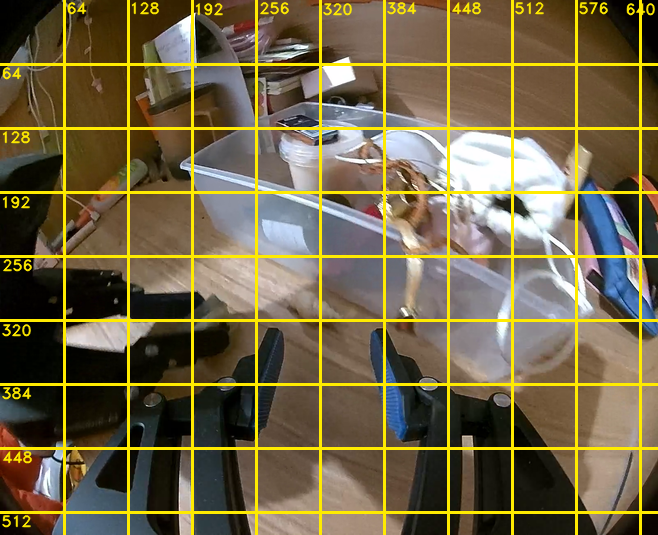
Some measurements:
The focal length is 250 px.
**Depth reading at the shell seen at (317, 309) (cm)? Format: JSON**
{"estimate_cm": 15.2}

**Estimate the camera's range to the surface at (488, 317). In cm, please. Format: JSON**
{"estimate_cm": 9.3}

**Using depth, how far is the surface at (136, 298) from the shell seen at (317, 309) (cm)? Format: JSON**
{"estimate_cm": 11.3}

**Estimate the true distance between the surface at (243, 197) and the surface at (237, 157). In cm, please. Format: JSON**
{"estimate_cm": 8.3}

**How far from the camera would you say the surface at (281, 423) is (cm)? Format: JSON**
{"estimate_cm": 11.8}

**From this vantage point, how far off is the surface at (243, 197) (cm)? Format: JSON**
{"estimate_cm": 14.2}

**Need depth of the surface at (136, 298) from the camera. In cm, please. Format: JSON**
{"estimate_cm": 12.3}

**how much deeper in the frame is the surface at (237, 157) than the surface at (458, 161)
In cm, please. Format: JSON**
{"estimate_cm": 6.8}

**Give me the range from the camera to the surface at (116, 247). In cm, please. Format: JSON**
{"estimate_cm": 21.5}

